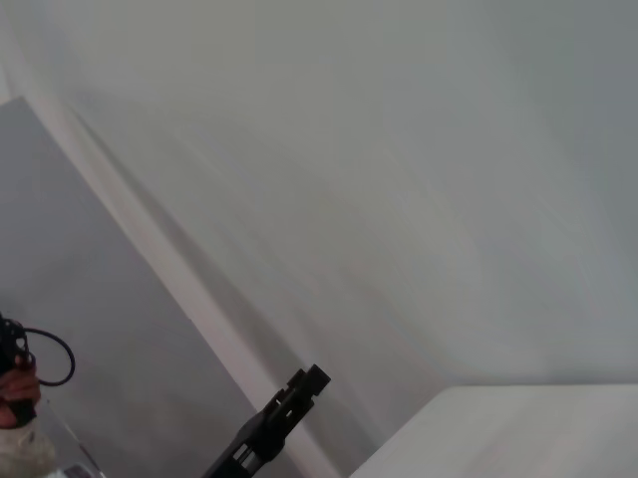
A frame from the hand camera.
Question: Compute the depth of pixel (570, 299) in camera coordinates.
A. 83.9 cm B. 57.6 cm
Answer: B

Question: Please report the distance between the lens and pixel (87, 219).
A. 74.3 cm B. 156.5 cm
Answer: B

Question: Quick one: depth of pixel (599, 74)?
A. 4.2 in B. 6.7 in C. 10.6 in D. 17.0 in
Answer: D

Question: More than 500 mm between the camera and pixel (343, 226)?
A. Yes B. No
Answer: A

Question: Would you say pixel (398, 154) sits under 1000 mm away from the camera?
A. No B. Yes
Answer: B

